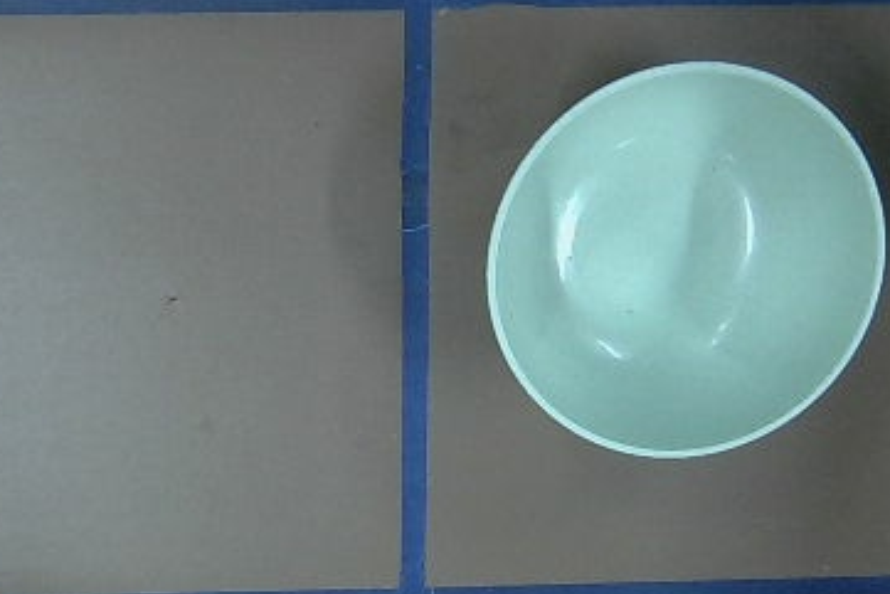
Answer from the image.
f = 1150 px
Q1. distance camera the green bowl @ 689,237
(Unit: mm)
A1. It's about 435 millimeters away.

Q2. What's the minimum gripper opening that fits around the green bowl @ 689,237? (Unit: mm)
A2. Something like 133 millimeters.

